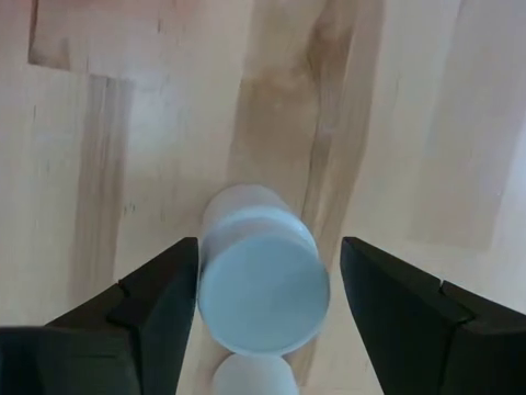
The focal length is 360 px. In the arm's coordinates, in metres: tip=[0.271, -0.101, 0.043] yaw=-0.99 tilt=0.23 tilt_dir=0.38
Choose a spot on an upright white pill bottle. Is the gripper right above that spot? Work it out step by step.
Upright white pill bottle: pixel (263, 279)
Where the gripper would land: (278, 257)
Gap right in the image ≈ -0.006 m
Gap up in the image ≈ -0.001 m
Image right, in the arm's axes = (cos(yaw), sin(yaw)) = (cos(-0.99), sin(-0.99)) = (0.549, -0.836)
Image up, in the arm's axes = (-sin(yaw), cos(yaw)) = (0.836, 0.549)
Move = gap right × image right + gap up × image up = -0.006 × (0.549, -0.836) + (-0.001) × (0.836, 0.549) = (-0.004, 0.004) m
Goal = tip + move = (0.271, -0.101) + (-0.004, 0.004) = (0.267, -0.097) m
Length of the move = √((-0.004)² + 0.004²) = 0.006 m
Lined up (within 0.02 m)? 0.006 < 0.02, so yes
